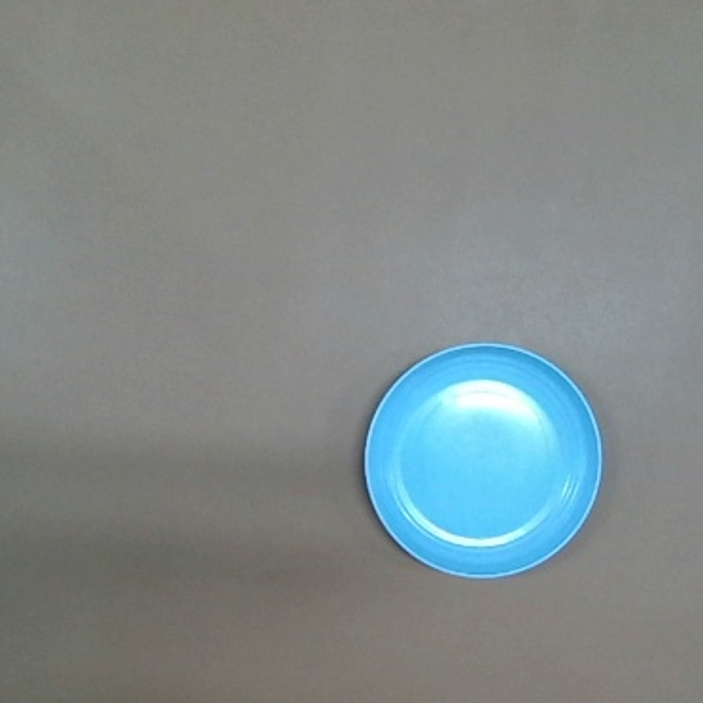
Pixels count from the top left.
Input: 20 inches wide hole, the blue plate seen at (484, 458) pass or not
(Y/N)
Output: Y
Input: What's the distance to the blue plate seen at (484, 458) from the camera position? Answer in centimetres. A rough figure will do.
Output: 63 centimetres
